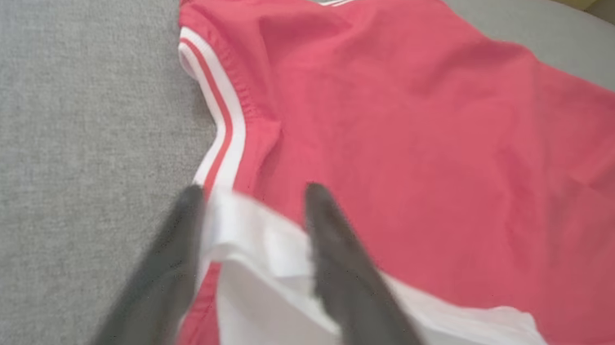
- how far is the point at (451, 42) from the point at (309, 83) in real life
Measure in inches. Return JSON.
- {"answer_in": 4.3}
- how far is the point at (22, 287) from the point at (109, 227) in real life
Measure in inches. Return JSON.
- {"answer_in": 1.3}
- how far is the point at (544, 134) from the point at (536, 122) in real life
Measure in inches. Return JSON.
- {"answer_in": 0.3}
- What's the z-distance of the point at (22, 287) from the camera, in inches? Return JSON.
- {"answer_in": 4.7}
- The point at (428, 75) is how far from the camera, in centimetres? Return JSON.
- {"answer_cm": 24.0}
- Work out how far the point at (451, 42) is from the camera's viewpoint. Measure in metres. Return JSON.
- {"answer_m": 0.251}
